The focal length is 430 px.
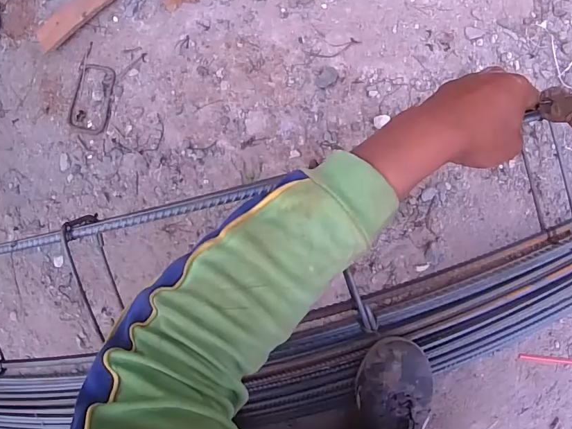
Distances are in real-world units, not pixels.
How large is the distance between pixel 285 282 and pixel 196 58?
44.4cm

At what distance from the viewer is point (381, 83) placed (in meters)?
0.560

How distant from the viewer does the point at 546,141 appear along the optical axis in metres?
0.552

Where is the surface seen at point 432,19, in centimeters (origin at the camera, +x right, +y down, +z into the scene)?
(21.2, -28.9, 55.6)

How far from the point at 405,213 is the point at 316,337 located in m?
0.212

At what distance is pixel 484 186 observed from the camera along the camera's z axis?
1.854 feet

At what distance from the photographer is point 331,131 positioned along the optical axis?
56.8 cm

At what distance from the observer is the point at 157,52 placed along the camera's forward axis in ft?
1.907

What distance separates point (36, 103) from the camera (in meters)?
0.586

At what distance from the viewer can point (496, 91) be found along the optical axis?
281 millimetres

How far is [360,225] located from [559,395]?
0.571 meters

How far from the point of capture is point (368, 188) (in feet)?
0.831

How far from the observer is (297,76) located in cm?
56.7

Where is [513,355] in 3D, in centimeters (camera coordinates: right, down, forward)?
(32.2, 23.1, 55.6)

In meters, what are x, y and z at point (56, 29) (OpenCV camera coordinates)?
(-0.383, -0.255, 0.560)
